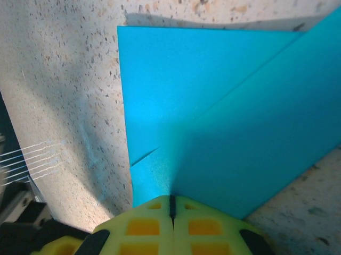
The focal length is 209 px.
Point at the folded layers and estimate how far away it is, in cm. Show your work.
Position in the image: (214, 108)
Opposite edges: (229, 29), (245, 215)
Size in pixels = √((245 - 229)² + (215 - 29)²) = 187 px
Real size ≈ 5.6 cm
Distance = focal length · real size / size in pixels = 209 · 5.6 / 187 = 6.3 cm
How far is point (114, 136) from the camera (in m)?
0.121
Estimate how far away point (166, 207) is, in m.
0.078
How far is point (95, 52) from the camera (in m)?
0.108
